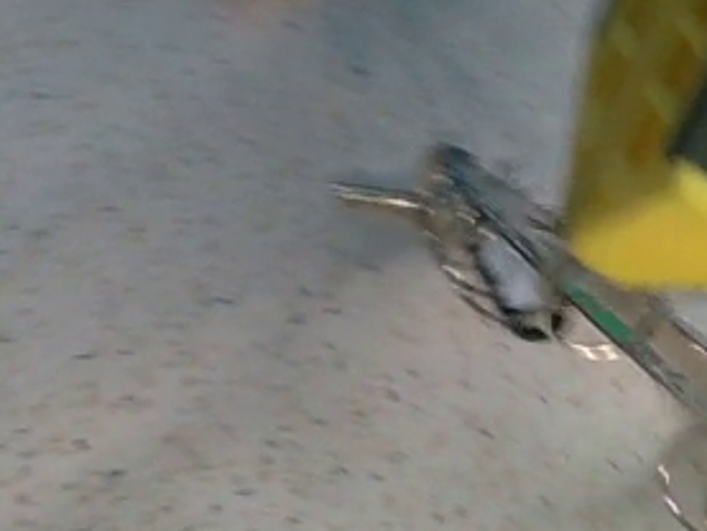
Tell me the distance from the viewpoint to point x=113, y=527. Answer: 23.6 centimetres
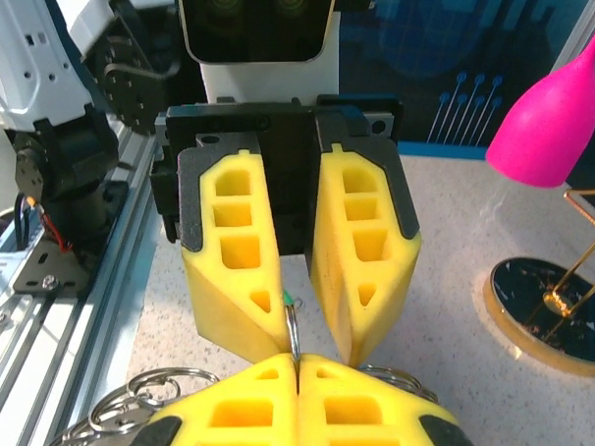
Tell me the distance from the viewpoint to point x=443, y=96. Answer: 73.1 centimetres
